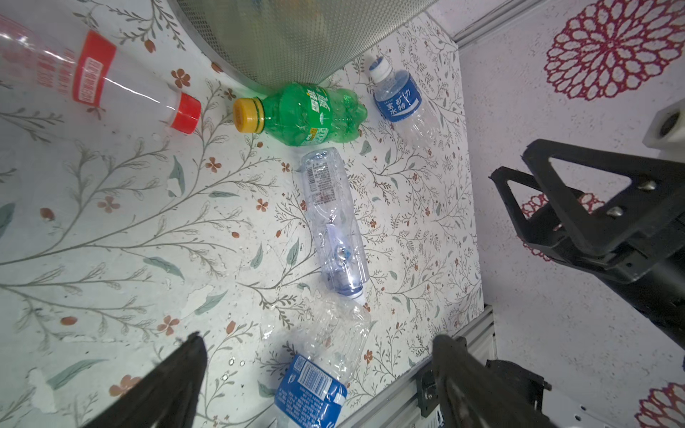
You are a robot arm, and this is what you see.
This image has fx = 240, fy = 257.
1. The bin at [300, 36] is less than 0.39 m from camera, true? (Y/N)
Y
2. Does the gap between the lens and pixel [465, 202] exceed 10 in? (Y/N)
Y
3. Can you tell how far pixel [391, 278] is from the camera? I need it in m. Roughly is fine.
0.40 m
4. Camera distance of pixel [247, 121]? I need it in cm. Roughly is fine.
22 cm
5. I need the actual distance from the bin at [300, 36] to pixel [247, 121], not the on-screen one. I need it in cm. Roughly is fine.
8 cm
